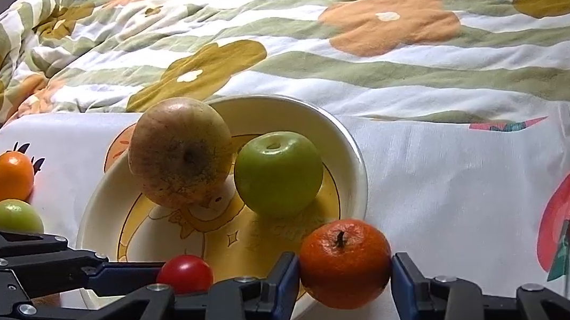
Q1. What would you say the width of the green fruit seen at <278, 170> is?
A1. 0.053 m.

Q2. Depth reading at the tomato seen at <186, 273>?
A2. 0.191 m.

Q3. So how far is the plate seen at <124, 226> from the green fruit seen at <278, 170>?
A3. 0.138 m.

